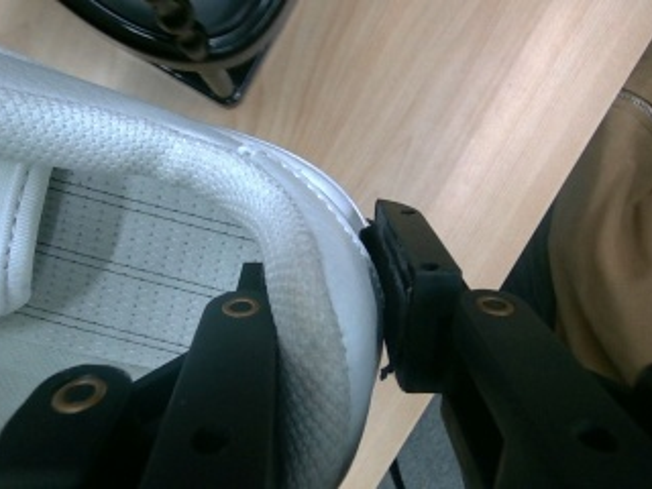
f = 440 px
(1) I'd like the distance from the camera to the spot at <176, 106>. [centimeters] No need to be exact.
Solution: 33 cm from the camera.
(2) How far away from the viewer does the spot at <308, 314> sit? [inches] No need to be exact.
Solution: Maybe 3 in.
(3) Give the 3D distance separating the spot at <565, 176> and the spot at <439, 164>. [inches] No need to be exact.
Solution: It comes to 4 in.
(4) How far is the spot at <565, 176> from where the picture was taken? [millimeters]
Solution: 355 mm.
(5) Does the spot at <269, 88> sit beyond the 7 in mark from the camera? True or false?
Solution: true
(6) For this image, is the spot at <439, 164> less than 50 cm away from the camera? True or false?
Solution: true
